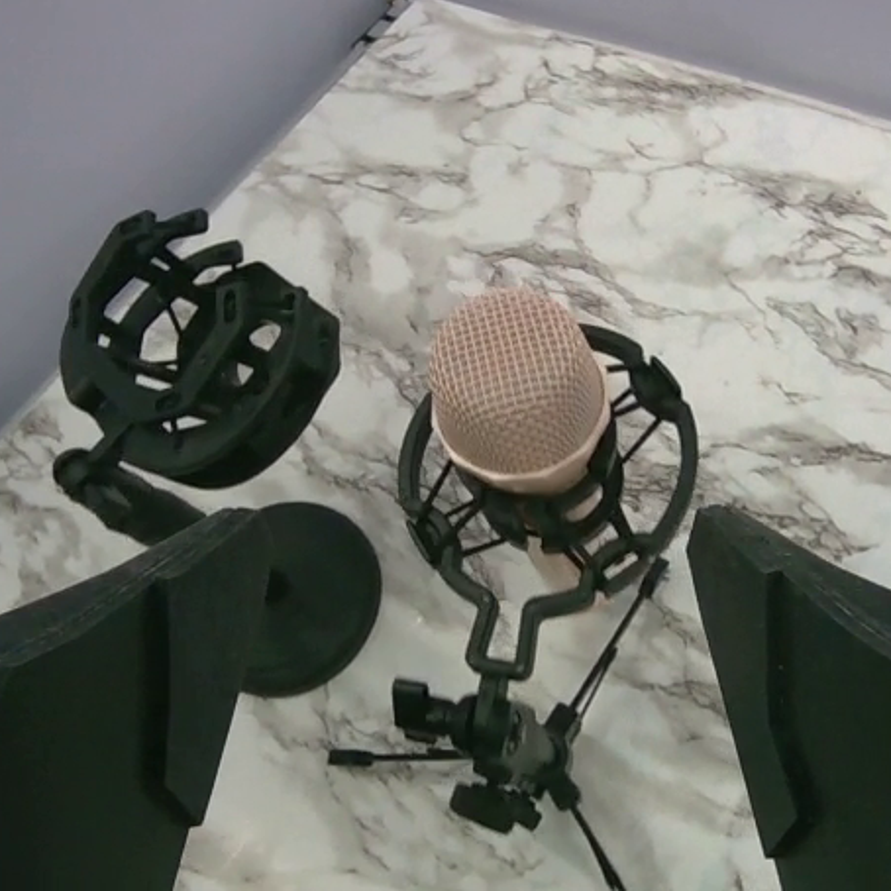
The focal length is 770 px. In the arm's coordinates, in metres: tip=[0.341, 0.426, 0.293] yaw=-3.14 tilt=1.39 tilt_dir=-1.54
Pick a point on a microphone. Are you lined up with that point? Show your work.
Microphone: at (519, 385)
Where the gripper would land if lowered vertically: (534, 635)
Offset right in the picture ≈ 0.005 m
Offset up in the picture ≈ 0.046 m
Picture right, in the arm's axes = (cos(yaw), sin(yaw)) = (cos(-3.14), sin(-3.14)) = (-1.000, -0.002)
Picture up, in the arm's axes = (-sin(yaw), cos(yaw)) = (0.002, -1.000)
Move = offset right · picture right + offset up · picture up = 0.005 · (-1.000, -0.002) + 0.046 · (0.002, -1.000) = (-0.005, -0.046) m
New position = tip + move = (0.341, 0.426) + (-0.005, -0.046) = (0.336, 0.380) m
Length of the move = √((-0.005)² + (-0.046)²) = 0.046 m
Lined up (within 0.02 m)? 0.046 ≥ 0.02, so no
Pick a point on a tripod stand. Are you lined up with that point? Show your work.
Tripod stand: at (519, 752)
Where the gripper would land if lowered vertically: (534, 635)
Offset right in the picture ≈ -0.008 m
Offset up in the picture ≈ -0.029 m
Picture right, in the arm's axes = (cos(yaw), sin(yaw)) = (cos(-3.14), sin(-3.14)) = (-1.000, -0.002)
Picture up, in the arm's axes = (-sin(yaw), cos(yaw)) = (0.002, -1.000)
Move = offset right · picture right + offset up · picture up = -0.008 · (-1.000, -0.002) + (-0.029) · (0.002, -1.000) = (0.008, 0.029) m
New position = tip + move = (0.341, 0.426) + (0.008, 0.029) = (0.349, 0.455) m
Length of the move = √(0.008² + 0.029²) = 0.030 m
Lined up (within 0.02 m)? 0.030 ≥ 0.02, so no
